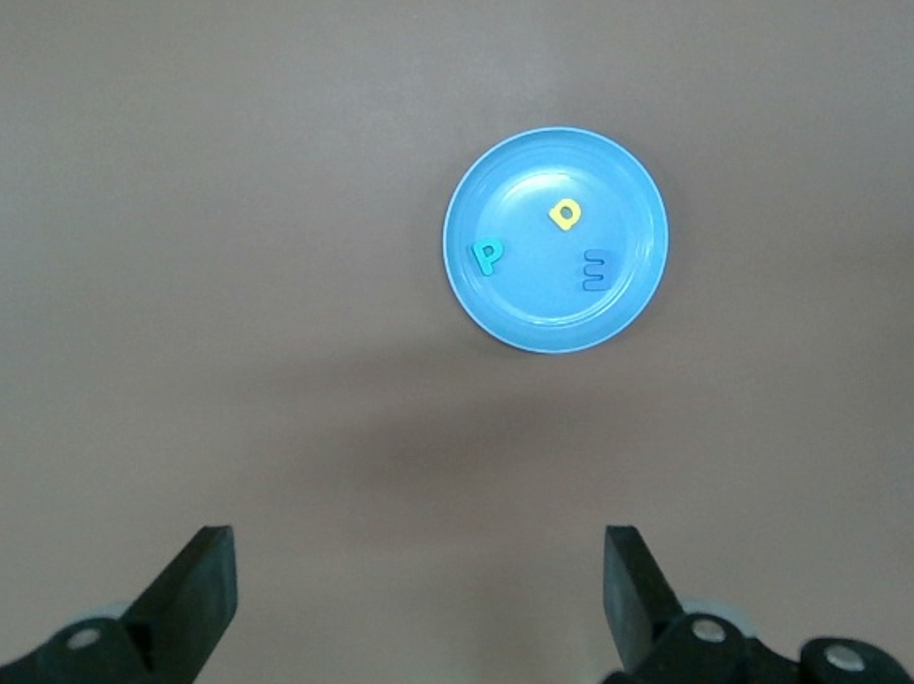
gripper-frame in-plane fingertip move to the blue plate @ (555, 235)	right 9.5 cm / up 8.8 cm
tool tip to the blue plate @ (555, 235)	43.1 cm
